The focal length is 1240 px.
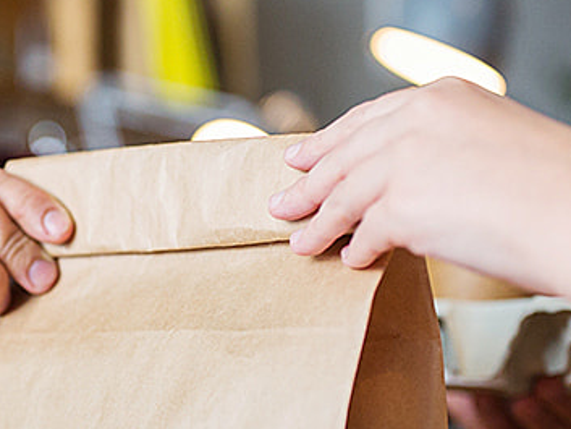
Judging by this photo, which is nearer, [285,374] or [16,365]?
[285,374]

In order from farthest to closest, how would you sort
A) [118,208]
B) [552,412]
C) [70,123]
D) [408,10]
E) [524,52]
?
[524,52] → [70,123] → [408,10] → [552,412] → [118,208]

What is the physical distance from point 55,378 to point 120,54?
8.50 feet

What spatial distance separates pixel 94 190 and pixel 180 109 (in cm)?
238

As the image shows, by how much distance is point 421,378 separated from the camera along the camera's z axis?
1.91 feet

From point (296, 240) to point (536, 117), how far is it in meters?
0.12

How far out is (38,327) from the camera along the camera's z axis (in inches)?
25.5

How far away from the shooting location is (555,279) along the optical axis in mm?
477

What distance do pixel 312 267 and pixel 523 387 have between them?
25cm

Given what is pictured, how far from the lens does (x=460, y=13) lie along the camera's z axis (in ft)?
5.26

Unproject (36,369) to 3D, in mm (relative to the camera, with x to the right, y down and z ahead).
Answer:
(-127, 79, 625)

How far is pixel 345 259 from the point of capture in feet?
1.81

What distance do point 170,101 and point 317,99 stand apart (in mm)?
825

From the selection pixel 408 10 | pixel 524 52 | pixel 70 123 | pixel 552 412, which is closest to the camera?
pixel 552 412

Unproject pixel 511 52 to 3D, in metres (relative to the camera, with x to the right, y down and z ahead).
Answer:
(0.79, -0.57, 4.52)

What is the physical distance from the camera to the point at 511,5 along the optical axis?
1696 millimetres

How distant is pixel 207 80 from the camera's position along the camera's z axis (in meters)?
3.17

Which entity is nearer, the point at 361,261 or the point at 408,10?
the point at 361,261

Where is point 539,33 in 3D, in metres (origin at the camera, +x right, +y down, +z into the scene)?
(0.91, -0.65, 4.66)

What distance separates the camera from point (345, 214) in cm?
54

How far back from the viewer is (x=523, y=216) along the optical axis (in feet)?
1.59

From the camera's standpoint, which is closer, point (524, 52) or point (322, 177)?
point (322, 177)

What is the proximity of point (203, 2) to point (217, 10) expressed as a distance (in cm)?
8
